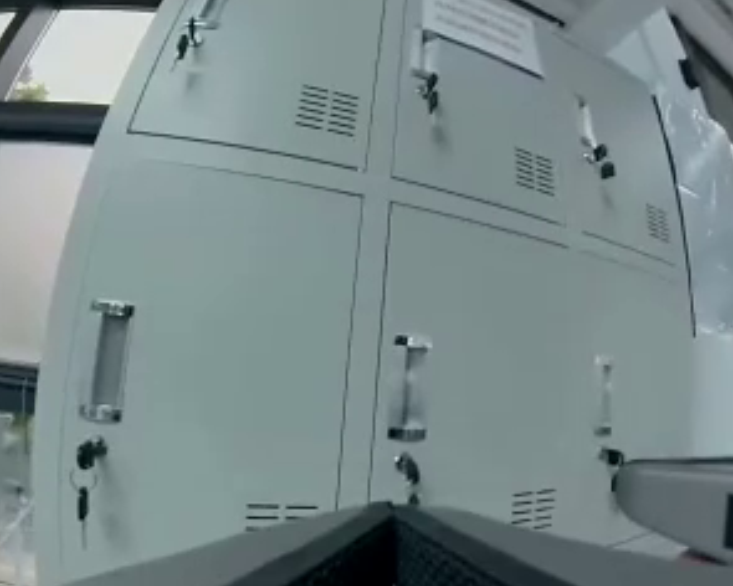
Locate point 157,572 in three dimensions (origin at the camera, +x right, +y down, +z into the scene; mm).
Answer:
(-47, 61, 65)

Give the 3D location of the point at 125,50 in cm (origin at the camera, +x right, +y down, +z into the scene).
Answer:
(-93.6, -94.5, 119.6)

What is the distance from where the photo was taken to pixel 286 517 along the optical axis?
316 millimetres

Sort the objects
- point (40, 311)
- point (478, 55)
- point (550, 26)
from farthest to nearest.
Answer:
point (40, 311), point (550, 26), point (478, 55)

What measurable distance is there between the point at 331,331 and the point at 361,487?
0.159 meters

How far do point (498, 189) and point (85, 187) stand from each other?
475 millimetres

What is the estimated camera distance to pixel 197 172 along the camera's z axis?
0.365 m

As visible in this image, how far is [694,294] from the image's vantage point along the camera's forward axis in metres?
0.592

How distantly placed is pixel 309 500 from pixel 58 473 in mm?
238

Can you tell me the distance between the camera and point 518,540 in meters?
0.079

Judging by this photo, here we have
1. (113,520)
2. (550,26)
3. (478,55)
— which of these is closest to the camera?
(113,520)

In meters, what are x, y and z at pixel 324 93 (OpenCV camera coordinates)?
(-0.052, -0.241, 0.426)

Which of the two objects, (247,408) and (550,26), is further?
(550,26)

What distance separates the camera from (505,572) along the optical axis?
0.210ft

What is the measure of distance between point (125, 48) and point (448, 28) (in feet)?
4.520

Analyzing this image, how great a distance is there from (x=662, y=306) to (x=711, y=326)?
0.776 ft

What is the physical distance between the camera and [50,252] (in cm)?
105.3

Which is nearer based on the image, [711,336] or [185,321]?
[185,321]

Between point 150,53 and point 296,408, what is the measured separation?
44.2 centimetres

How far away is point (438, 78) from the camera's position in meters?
0.482

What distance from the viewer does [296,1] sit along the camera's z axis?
0.449 meters

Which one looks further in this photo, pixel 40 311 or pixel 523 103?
pixel 40 311

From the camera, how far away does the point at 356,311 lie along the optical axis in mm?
379
